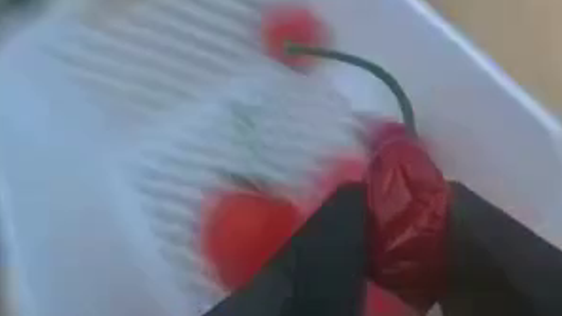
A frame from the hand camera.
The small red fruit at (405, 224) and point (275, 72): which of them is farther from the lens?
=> point (275, 72)
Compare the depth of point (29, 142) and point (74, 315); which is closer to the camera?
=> point (74, 315)
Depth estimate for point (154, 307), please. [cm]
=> roughly 24.4 cm
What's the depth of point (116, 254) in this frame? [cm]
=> roughly 24.7 cm
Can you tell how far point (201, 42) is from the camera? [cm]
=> roughly 31.8 cm
